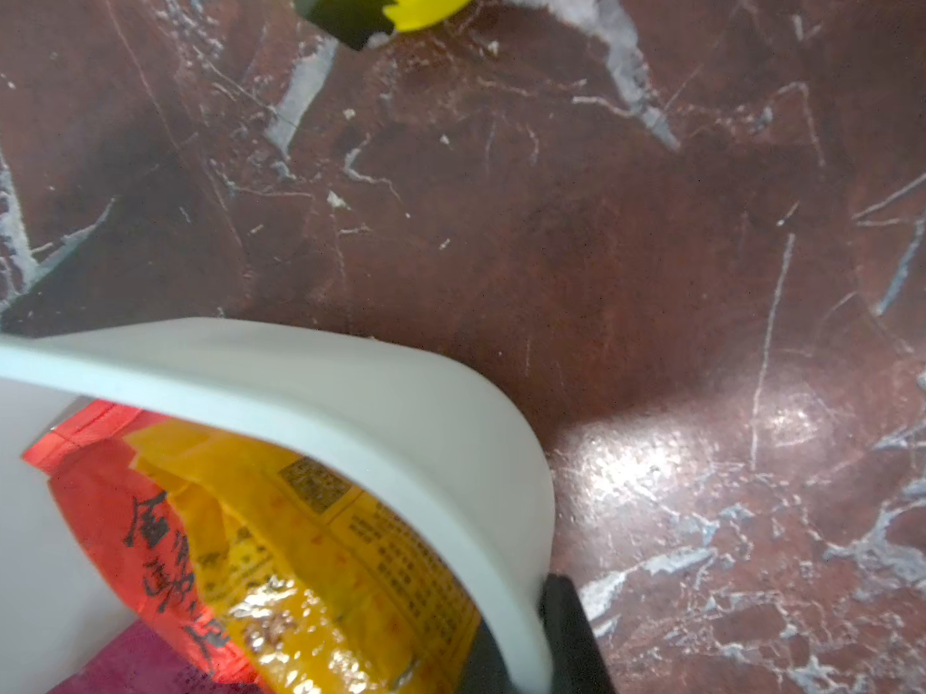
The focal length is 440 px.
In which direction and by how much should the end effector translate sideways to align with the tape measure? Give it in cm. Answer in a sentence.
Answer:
My estimate is 3.5cm to the left.
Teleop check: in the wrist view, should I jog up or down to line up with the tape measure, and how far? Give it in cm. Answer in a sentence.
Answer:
Nudge it 10.7cm up.
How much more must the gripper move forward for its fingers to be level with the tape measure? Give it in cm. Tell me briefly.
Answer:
4.7cm ahead.
